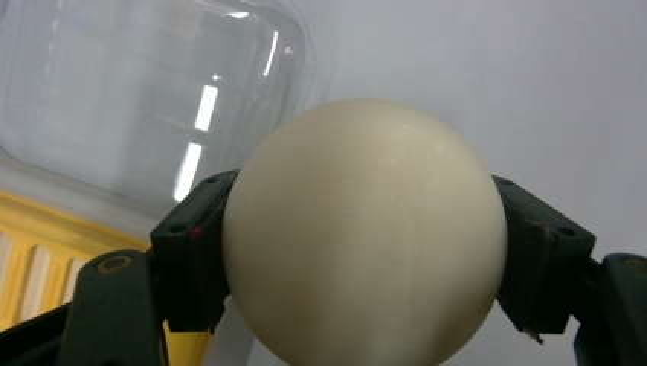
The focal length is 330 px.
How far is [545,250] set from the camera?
65mm

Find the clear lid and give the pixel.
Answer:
[144,92]

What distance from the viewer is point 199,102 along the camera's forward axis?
0.456 ft

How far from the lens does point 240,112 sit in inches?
5.46

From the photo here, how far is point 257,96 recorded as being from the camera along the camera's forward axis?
0.14 metres

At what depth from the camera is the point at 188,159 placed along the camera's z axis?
14.2 centimetres

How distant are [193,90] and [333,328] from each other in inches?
4.50

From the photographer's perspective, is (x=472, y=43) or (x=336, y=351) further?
(x=472, y=43)

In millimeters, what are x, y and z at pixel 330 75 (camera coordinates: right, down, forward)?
(3, -44, 135)

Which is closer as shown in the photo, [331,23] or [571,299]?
[571,299]

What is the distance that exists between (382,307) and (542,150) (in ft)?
0.36

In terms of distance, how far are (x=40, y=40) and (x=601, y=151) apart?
0.782 feet

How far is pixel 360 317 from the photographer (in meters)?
0.07

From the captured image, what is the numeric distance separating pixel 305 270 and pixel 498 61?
11.8cm

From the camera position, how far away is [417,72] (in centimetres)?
13.4

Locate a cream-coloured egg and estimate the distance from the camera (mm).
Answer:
[365,232], 66 mm

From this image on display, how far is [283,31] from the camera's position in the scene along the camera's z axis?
13.4cm

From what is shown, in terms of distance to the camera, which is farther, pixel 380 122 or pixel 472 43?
pixel 472 43

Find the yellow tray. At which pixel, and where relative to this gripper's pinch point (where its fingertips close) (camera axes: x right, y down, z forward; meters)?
[38,258], offset (-0.133, 0.025, 0.029)

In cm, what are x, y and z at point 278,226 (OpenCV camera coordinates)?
(-0.9, 0.9, 6.9)
